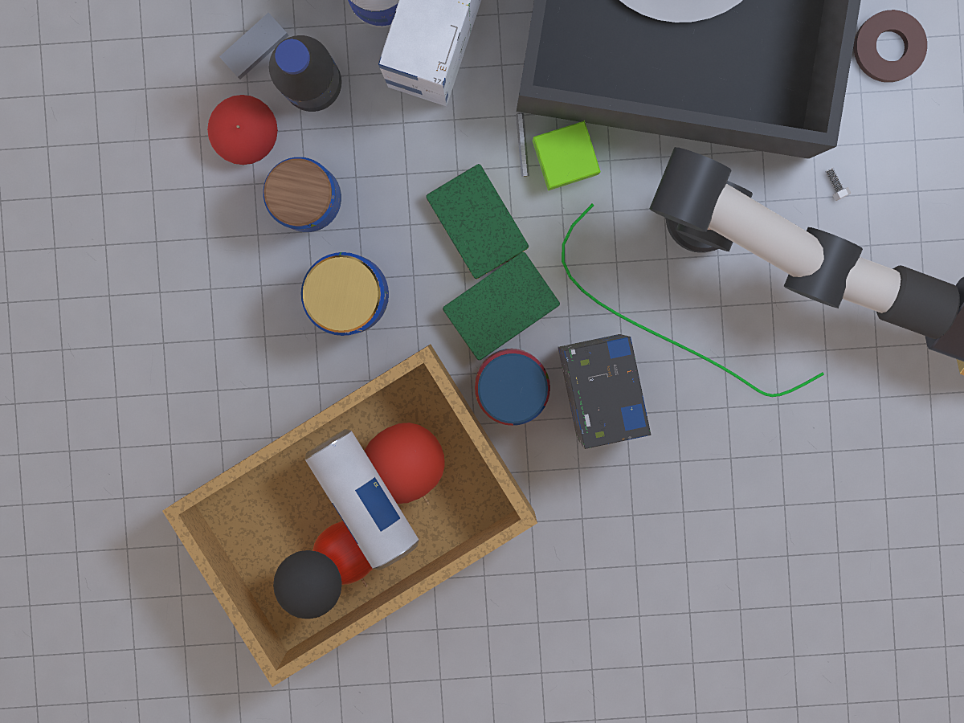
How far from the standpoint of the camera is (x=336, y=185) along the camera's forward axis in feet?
6.939

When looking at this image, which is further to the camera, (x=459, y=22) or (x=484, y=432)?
(x=484, y=432)

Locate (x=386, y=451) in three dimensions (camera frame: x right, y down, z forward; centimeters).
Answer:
(-9.4, 8.8, 209.2)

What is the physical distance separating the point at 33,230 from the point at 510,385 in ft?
1.695

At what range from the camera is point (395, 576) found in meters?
2.173

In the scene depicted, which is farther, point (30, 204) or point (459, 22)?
point (30, 204)

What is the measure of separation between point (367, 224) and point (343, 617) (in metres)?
0.398

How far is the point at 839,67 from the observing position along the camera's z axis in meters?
1.992

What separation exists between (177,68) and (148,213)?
149mm

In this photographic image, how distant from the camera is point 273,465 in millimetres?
2170

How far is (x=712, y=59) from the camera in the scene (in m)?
2.158

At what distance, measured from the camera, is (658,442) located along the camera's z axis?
2172 mm

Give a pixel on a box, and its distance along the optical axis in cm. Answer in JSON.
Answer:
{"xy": [604, 390], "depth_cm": 200.4}

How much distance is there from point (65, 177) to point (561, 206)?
502mm

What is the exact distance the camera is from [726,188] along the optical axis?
191.0 cm

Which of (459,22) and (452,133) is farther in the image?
(452,133)

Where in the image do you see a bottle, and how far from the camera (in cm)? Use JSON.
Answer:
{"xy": [305, 73], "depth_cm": 196.9}

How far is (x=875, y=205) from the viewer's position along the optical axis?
216.5 cm

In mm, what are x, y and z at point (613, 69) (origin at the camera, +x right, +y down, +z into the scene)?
(133, -295, 2158)
